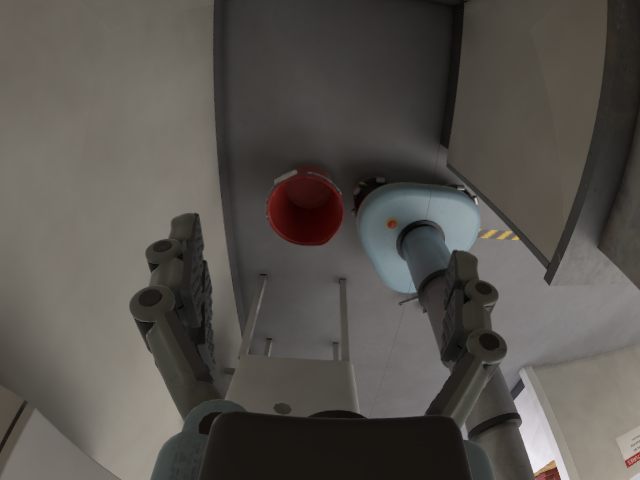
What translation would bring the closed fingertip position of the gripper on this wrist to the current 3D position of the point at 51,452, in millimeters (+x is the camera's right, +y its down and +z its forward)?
(-297, 223, 44)

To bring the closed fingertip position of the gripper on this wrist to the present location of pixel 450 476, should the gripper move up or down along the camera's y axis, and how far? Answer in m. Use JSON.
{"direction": "down", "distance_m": 0.017}

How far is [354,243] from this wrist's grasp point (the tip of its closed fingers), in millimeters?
1340

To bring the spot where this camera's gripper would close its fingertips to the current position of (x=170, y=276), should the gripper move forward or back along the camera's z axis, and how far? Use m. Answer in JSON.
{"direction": "back", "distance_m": 0.052}

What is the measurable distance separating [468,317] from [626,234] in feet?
2.000

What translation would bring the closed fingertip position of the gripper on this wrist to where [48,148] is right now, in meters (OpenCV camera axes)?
(-0.430, -0.153, 0.196)

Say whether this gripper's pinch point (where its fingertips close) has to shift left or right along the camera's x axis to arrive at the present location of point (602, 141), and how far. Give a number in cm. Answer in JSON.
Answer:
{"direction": "right", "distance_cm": 49.5}

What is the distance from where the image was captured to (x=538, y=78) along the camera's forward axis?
0.526 metres

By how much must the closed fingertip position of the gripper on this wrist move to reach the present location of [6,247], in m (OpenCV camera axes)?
(-0.438, 0.001, 0.128)

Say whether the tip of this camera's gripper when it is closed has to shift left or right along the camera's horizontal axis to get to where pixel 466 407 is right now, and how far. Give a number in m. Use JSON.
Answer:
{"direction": "right", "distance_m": 0.038}

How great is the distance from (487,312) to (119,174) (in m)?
0.685

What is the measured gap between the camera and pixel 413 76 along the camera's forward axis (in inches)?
42.45

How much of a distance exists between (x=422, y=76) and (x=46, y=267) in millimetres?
1309

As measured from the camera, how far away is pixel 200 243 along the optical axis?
0.131 meters

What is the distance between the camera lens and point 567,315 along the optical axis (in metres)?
1.736

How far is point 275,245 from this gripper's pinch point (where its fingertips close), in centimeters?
136.7

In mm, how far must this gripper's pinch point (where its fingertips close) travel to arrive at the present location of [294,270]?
1435

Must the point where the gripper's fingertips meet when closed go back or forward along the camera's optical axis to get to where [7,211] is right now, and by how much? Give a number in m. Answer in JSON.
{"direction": "forward", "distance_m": 0.127}

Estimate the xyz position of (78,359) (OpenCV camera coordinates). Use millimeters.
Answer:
(-444, 220, 420)

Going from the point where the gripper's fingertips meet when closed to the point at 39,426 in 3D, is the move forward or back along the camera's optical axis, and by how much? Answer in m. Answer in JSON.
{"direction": "forward", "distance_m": 0.040}
